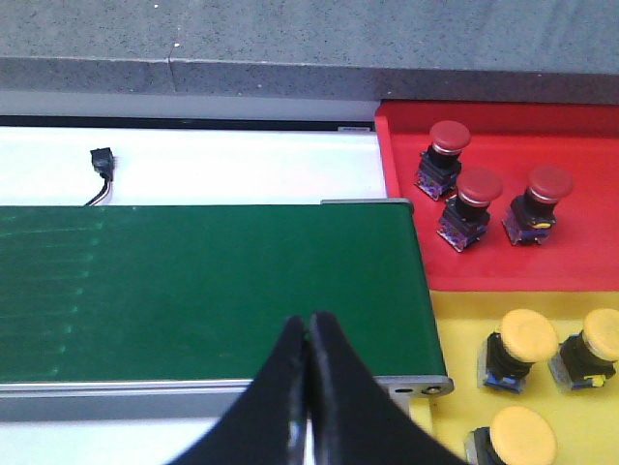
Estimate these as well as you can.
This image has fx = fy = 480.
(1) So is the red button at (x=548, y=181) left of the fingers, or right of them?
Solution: Right.
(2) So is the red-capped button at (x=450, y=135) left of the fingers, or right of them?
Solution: Right.
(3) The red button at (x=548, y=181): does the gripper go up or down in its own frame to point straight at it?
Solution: Down.
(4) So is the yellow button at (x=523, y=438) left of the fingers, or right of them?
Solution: Right.
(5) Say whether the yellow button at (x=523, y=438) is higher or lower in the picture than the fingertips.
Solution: Lower.
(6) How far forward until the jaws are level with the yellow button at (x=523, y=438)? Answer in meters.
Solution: ~0.119m.
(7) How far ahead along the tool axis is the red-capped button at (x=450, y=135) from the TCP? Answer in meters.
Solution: ~0.348m.
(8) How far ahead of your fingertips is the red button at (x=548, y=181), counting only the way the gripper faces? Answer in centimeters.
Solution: ~29.6cm.
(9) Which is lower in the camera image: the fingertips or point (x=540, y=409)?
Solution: Point (x=540, y=409).
